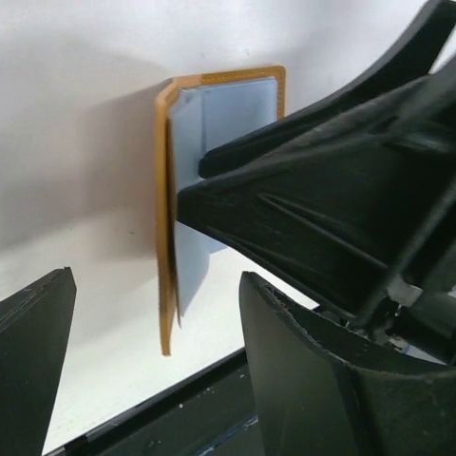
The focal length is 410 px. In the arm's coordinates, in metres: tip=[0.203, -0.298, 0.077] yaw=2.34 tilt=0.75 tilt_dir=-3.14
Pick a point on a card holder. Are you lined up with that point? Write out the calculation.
Card holder: at (214, 106)
Where the gripper would land if lowered vertically: (85, 222)
Offset right in the picture ≈ 0.073 m
Offset up in the picture ≈ 0.052 m
Picture right, in the arm's axes = (cos(yaw), sin(yaw)) = (cos(2.34), sin(2.34)) = (-0.696, 0.718)
Picture up, in the arm's axes = (-sin(yaw), cos(yaw)) = (-0.718, -0.696)
Move = offset right · picture right + offset up · picture up = 0.073 · (-0.696, 0.718) + 0.052 · (-0.718, -0.696) = (-0.088, 0.016) m
Goal = tip + move = (0.203, -0.298) + (-0.088, 0.016) = (0.115, -0.282) m
Distance to move = √((-0.088)² + 0.016²) = 0.089 m
Lined up (within 0.02 m)? 0.089 ≥ 0.02, so no
